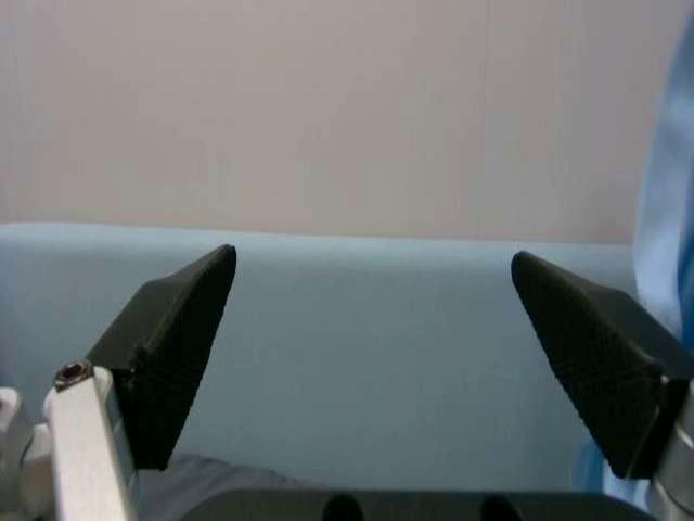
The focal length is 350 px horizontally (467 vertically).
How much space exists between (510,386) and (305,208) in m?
0.308

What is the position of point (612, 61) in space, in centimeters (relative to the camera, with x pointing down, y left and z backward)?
(-18.7, -33.2, -43.1)

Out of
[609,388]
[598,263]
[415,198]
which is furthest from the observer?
[415,198]

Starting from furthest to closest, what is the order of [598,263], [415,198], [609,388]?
[415,198] > [598,263] > [609,388]

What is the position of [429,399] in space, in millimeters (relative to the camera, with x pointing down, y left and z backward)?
(109, -91, -373)

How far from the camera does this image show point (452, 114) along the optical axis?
1.522ft

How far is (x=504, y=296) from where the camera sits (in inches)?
13.63

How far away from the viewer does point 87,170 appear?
554mm

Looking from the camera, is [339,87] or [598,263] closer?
[598,263]

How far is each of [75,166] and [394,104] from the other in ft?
1.663

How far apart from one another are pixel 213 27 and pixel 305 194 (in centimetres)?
22.4

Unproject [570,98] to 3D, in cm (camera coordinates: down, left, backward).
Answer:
(-15.6, -28.7, -44.1)

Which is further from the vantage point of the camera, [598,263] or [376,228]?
[376,228]

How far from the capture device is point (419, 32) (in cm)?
46.1

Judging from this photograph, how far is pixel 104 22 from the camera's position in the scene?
0.529 metres

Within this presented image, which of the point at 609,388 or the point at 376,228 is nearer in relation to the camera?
the point at 609,388

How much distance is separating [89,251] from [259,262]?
0.223 m

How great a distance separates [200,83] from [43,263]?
0.269 metres

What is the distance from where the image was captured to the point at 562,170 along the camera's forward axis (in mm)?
448

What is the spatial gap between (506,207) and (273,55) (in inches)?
13.98

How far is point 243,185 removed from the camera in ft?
1.689

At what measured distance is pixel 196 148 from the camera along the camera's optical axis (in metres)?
0.522

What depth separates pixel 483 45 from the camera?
17.81 inches
